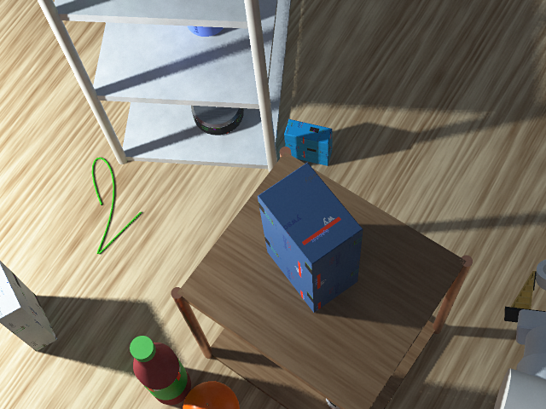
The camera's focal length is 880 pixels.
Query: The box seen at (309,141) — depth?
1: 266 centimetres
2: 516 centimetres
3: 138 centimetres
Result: 3
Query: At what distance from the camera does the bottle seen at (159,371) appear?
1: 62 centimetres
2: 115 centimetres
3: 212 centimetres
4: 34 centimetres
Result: 2
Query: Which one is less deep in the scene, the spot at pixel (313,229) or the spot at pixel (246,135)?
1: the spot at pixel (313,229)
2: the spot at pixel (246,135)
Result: 1
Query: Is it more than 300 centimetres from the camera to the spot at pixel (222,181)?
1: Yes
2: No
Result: 2
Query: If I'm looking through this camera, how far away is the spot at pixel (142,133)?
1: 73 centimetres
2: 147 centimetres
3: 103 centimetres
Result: 2
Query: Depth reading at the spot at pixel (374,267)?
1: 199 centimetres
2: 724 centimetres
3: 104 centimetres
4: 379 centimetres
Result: 3
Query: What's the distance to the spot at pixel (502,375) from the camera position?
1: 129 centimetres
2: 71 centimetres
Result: 1
